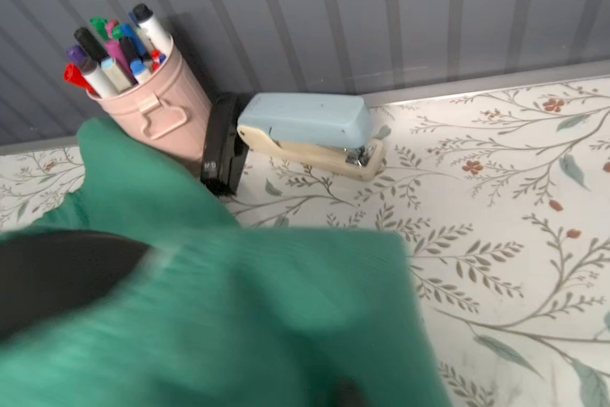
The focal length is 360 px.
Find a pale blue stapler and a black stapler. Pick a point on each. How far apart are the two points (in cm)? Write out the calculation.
Pale blue stapler: pixel (315, 129), depth ≈ 30.8 cm
Black stapler: pixel (223, 160), depth ≈ 35.2 cm
Offset across the image ≈ 9.2 cm
Depth offset = 35.2 - 30.8 = 4.4 cm
Straight-line distance = √(offset across the image² + depth offset²) = √(9.2² + 4.4²) = 10.2 cm
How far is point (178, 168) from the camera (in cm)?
33.7
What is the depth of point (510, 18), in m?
0.330
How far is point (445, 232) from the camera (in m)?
0.281
